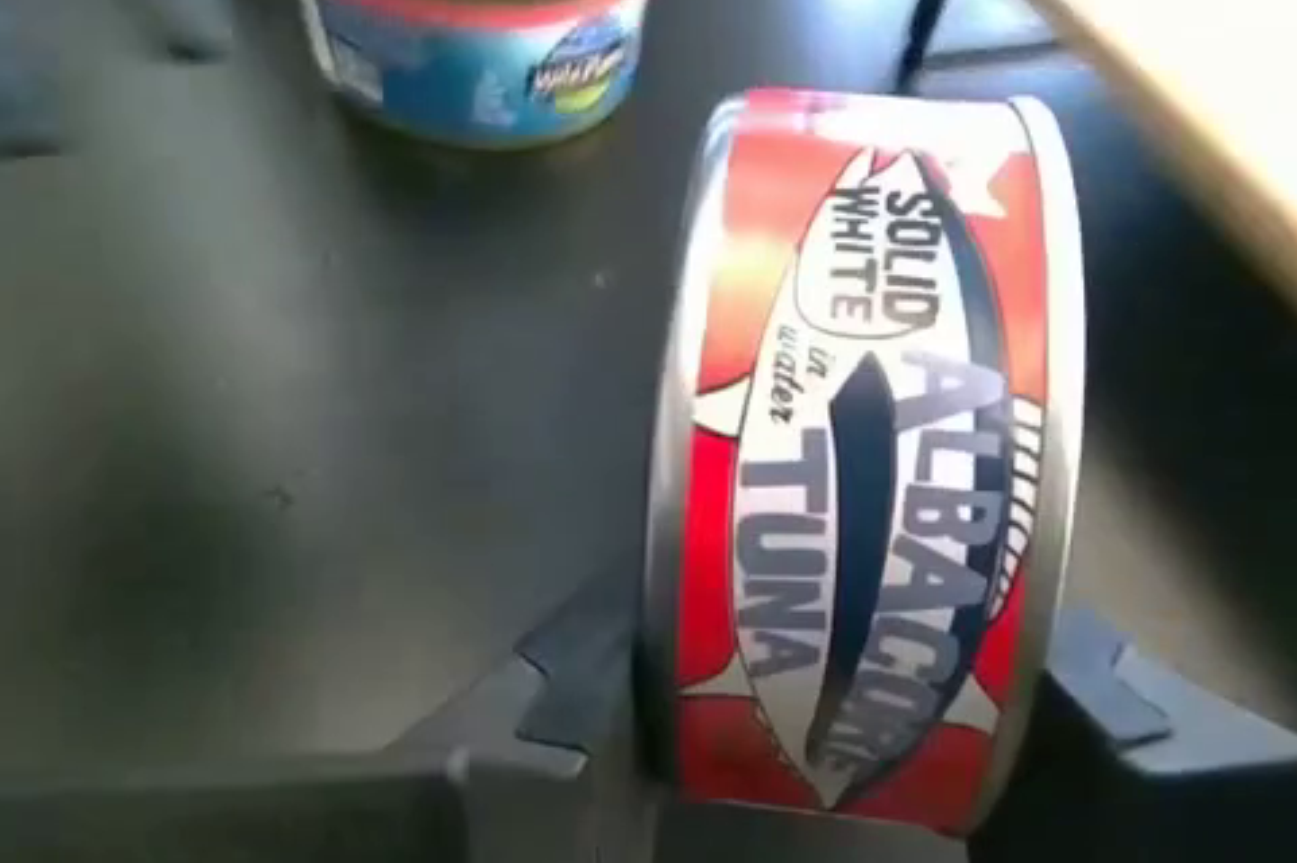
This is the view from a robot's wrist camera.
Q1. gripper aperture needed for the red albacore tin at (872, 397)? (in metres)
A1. 0.033m or so.

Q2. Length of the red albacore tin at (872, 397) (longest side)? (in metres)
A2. That's around 0.066m.

